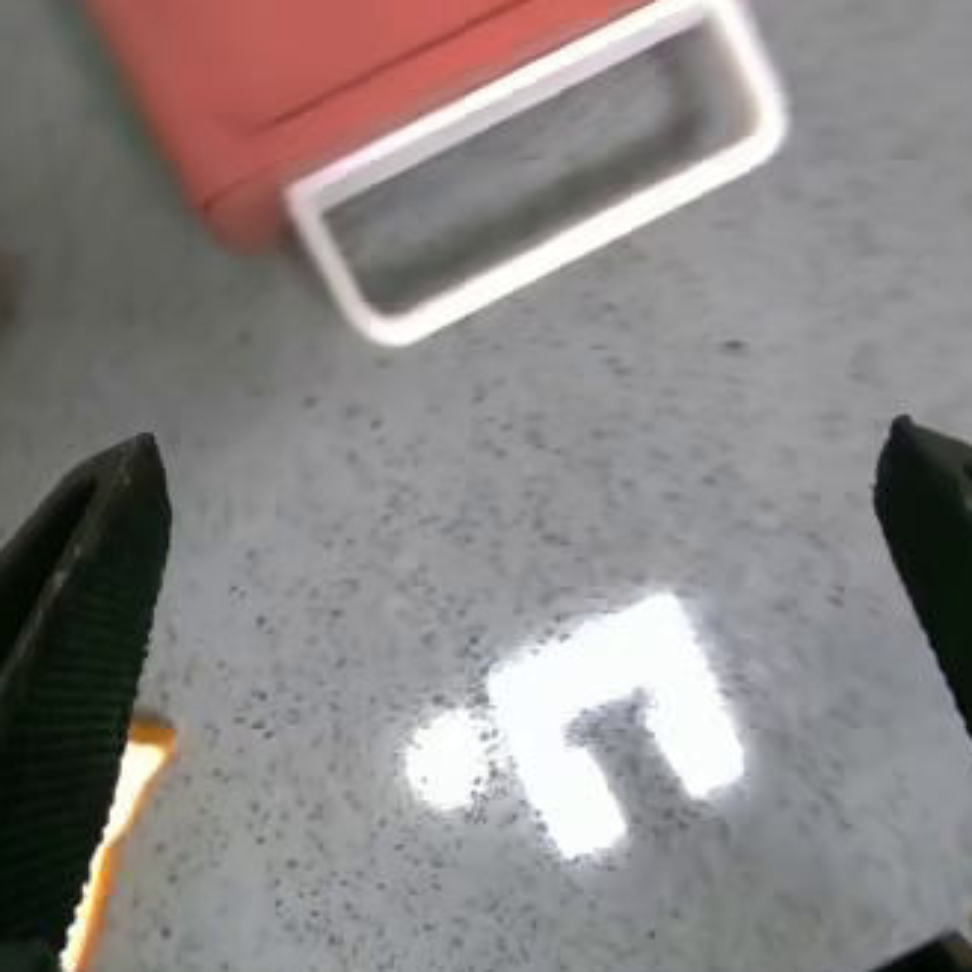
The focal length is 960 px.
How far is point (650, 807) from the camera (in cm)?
34.9
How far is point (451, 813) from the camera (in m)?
0.341
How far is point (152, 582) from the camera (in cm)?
11.3
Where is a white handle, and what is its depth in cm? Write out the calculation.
Location: (460, 297)
Edges: (323, 276), (765, 55)
Apparent span = sqrt((765 - 323)^2 + (276 - 55)^2) = 494 px
Actual span: about 15.0 cm
Depth = focal length * actual span / apparent span = 960 * 15.0 / 494 = 29.1 cm
